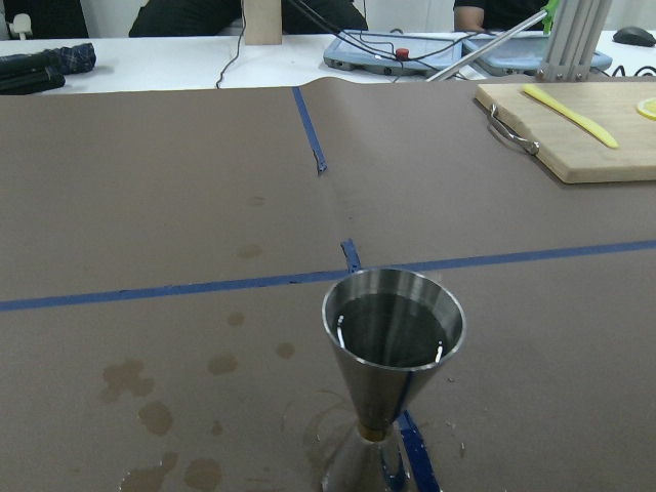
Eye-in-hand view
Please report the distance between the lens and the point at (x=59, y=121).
0.549 meters
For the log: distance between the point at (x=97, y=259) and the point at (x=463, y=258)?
0.278 meters
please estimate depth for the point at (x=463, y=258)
0.370 meters
